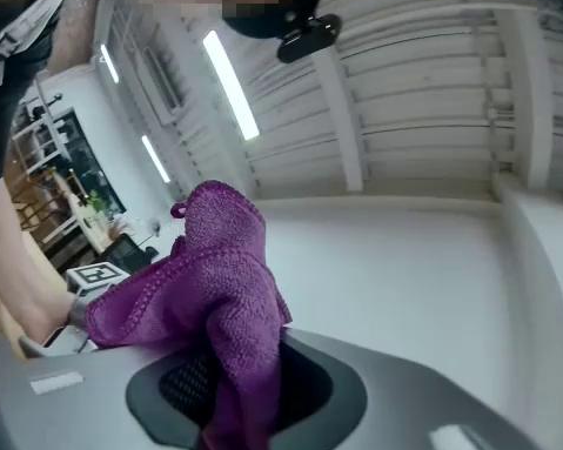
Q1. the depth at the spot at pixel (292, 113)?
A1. 187 cm

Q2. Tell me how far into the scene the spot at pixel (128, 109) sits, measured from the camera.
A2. 293 cm

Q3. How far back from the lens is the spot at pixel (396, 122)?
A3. 138 cm

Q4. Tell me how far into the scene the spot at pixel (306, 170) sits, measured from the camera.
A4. 221 cm

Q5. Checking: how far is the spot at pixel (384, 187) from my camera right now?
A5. 159 cm

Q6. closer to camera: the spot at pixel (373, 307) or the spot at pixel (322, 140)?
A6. the spot at pixel (373, 307)

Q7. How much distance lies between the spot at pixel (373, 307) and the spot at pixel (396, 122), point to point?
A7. 153 cm

